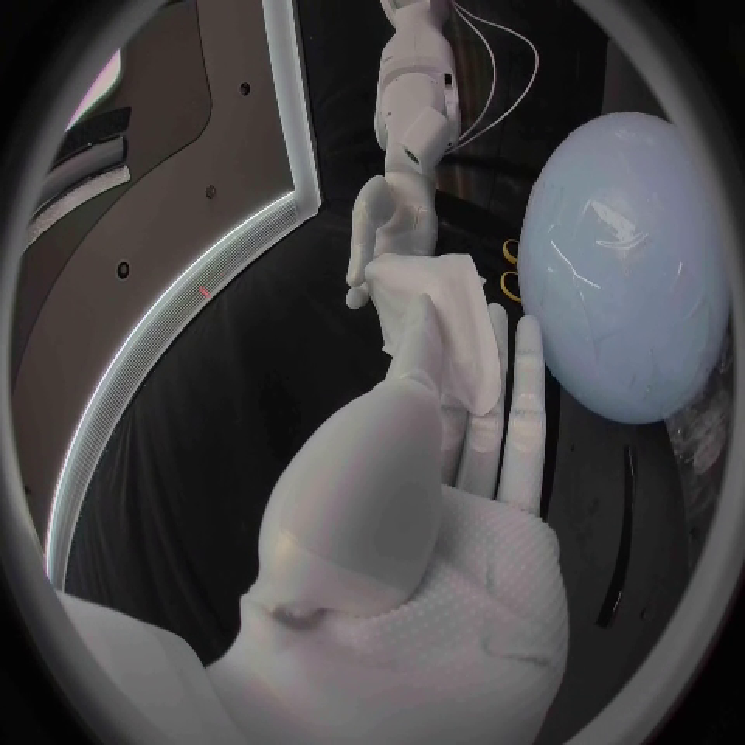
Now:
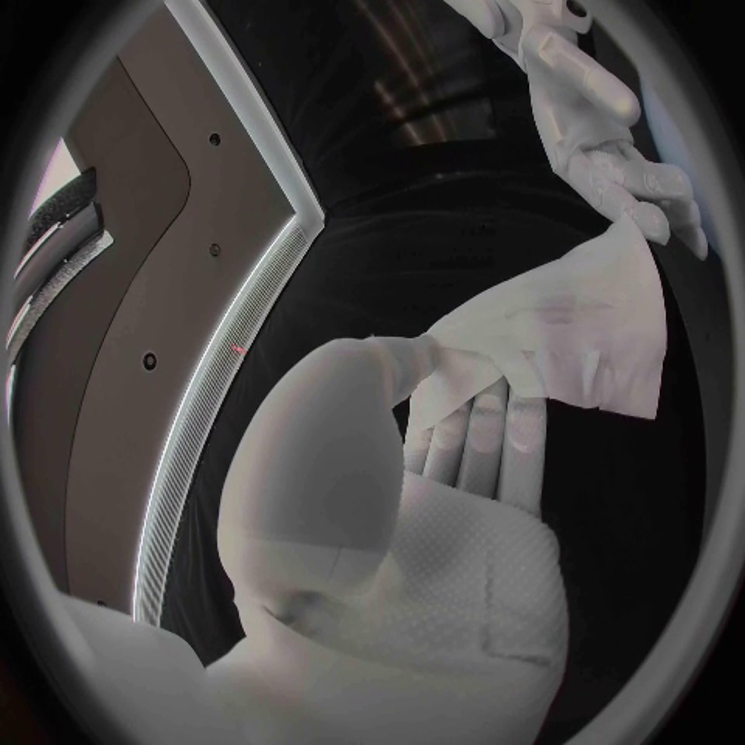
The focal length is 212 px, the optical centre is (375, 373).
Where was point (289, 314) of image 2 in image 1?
[259, 281]
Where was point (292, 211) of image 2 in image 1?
[292, 187]
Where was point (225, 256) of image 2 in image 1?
[217, 202]
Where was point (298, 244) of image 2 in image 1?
[288, 219]
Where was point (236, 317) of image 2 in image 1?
[212, 262]
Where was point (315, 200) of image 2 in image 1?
[317, 186]
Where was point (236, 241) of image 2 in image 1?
[232, 192]
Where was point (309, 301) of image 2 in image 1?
[279, 278]
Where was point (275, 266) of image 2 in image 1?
[260, 230]
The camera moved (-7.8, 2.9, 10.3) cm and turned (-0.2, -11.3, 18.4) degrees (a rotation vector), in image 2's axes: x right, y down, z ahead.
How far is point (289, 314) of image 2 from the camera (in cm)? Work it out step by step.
Same point in image 1: (259, 281)
Lens distortion: too large to triangulate
Depth ≈ 110.0 cm
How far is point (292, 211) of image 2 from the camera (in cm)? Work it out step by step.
Same point in image 1: (292, 187)
Lens distortion: too large to triangulate
Depth ≈ 119.7 cm
